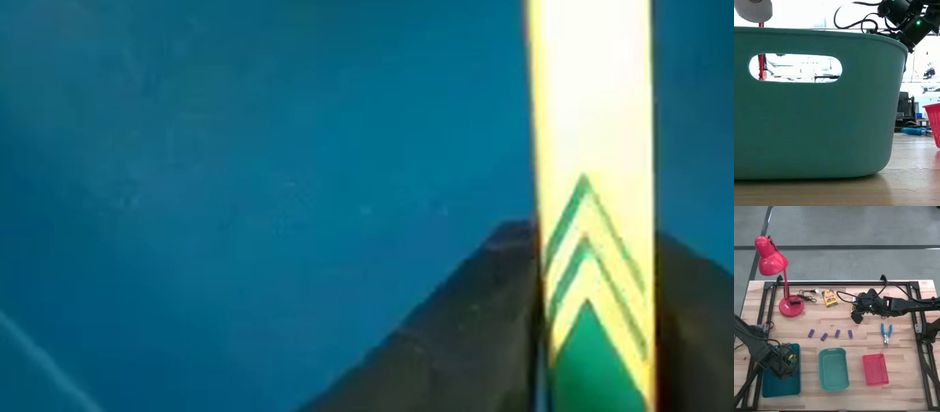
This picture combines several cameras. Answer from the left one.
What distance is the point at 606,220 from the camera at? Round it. Roughly 3 inches
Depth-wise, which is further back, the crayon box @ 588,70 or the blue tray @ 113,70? The blue tray
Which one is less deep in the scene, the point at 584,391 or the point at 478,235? The point at 584,391
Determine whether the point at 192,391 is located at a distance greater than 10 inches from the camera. No
